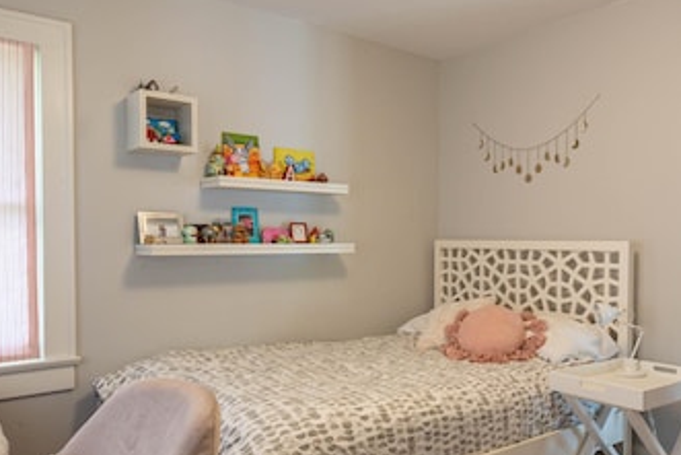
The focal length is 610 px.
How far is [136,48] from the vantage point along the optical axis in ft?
9.71

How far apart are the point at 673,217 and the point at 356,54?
79.2 inches

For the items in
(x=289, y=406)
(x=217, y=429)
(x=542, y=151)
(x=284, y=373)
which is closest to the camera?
(x=217, y=429)

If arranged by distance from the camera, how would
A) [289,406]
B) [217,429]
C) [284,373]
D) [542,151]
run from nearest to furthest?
[217,429]
[289,406]
[284,373]
[542,151]

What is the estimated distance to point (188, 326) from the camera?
307cm

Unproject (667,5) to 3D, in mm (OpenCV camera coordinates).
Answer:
(1545, -1047, 2745)

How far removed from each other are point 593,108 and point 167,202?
7.17 ft

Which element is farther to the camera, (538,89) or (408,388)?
(538,89)

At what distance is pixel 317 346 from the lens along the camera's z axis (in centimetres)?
321

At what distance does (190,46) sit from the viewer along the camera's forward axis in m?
3.10

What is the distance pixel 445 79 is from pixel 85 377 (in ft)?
8.96

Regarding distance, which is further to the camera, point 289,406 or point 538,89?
point 538,89

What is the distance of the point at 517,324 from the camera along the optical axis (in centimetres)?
289

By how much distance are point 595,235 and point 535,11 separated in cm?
122

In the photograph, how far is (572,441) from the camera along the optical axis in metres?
2.54

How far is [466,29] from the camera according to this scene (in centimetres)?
345

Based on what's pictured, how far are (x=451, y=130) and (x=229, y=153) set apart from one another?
1.55m

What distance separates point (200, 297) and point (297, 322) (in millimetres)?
576

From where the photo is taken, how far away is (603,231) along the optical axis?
2.99 m

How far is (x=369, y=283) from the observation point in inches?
146

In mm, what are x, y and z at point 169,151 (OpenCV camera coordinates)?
(-749, -338, 2873)

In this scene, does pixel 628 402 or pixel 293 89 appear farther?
pixel 293 89

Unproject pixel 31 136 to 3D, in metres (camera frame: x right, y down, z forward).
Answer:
(-1.27, -0.37, 2.75)
